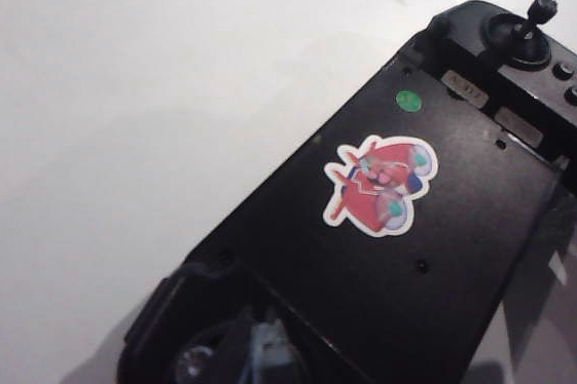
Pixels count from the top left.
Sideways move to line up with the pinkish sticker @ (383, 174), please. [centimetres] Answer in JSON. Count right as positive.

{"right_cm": 3.8}

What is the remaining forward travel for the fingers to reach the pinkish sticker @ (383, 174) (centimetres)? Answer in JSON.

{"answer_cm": 7.7}

